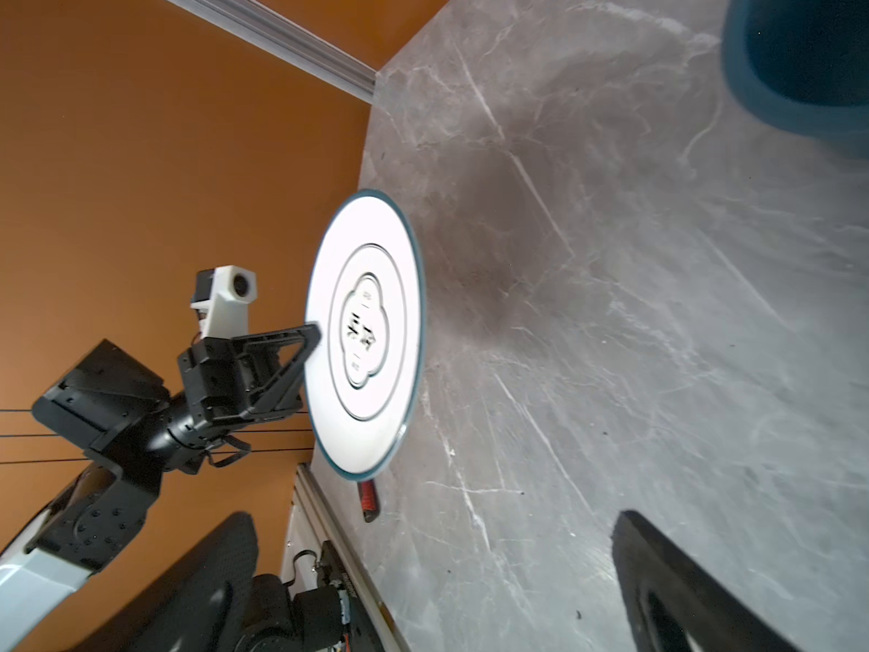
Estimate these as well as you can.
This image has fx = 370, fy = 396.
In the gripper's forward direction, the gap from the tips to the dark teal plastic bin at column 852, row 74 measures 12cm.
Aiming the tool tip at the dark teal plastic bin without moving forward requires 18cm to the right and 10cm up.
